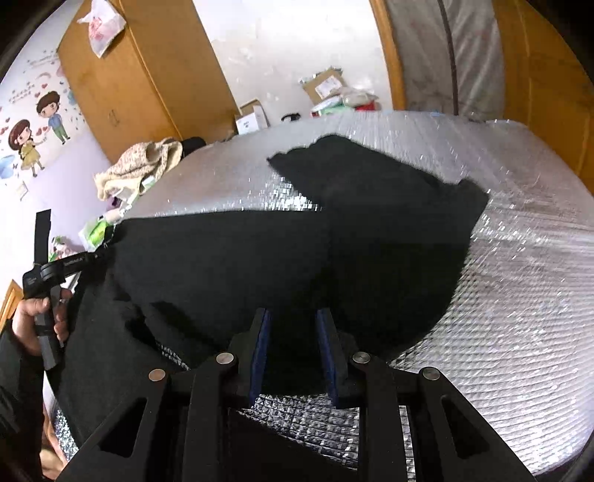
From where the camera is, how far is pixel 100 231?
754mm

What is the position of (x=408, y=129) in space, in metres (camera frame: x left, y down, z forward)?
(-0.182, -0.202, 0.300)

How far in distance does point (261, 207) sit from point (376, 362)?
0.677 feet

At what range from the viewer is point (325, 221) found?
19.7 centimetres

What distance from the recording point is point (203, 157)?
471mm

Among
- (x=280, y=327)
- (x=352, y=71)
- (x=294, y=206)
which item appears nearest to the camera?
(x=280, y=327)

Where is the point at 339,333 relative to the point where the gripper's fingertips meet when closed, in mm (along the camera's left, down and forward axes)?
(-18, -2, -35)

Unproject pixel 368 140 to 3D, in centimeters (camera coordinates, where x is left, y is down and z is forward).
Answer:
(-10.5, -16.6, 29.6)

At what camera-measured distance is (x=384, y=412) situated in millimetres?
51

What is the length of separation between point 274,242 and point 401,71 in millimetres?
1274

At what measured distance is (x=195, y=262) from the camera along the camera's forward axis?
216 mm

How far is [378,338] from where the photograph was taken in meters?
0.12

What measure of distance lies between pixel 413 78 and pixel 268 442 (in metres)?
1.65

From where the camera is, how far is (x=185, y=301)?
0.19 meters

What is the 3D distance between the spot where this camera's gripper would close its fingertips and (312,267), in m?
0.05

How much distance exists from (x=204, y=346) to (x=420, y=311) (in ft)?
0.51

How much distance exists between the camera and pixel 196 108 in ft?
3.13

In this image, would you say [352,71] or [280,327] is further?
[352,71]

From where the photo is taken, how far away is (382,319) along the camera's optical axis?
0.424 ft

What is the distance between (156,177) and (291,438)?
0.85 metres

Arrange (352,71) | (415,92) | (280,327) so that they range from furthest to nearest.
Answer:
(415,92) > (352,71) > (280,327)

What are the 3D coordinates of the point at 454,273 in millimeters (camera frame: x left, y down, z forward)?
(-110, 14, 133)

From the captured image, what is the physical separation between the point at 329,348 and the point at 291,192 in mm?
195

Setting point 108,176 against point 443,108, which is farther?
point 443,108

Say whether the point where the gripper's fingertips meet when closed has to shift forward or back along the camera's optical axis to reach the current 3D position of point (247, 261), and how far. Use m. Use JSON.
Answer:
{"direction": "forward", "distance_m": 0.066}

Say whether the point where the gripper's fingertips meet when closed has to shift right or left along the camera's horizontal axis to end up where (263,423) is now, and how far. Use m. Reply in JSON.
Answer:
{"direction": "left", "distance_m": 0.021}

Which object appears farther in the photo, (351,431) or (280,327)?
(280,327)
